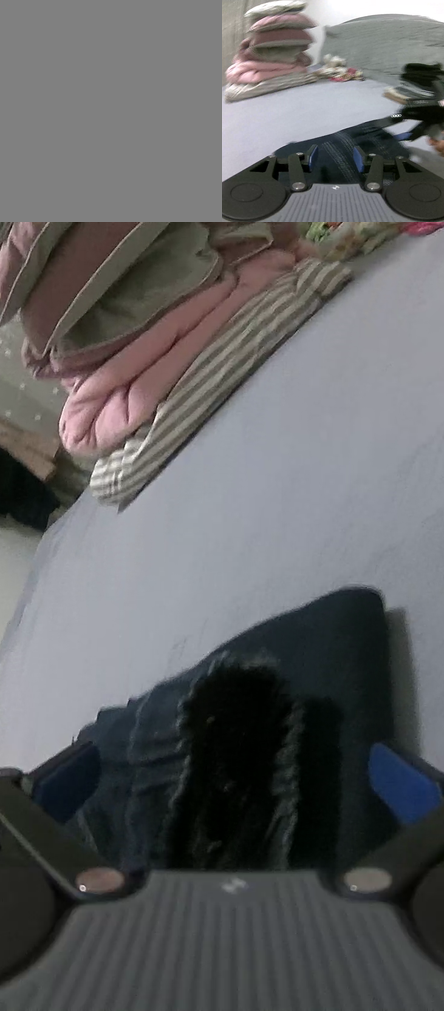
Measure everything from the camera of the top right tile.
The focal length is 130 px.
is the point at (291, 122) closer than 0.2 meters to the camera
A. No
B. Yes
A
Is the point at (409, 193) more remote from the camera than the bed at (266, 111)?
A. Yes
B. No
B
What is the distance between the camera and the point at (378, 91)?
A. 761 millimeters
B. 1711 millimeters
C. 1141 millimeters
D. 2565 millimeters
A
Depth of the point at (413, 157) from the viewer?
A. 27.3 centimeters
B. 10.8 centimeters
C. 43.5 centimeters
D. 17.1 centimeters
A
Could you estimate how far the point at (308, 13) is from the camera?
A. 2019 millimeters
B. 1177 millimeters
A
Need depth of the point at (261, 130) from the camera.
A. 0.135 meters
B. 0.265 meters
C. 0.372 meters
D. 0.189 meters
C
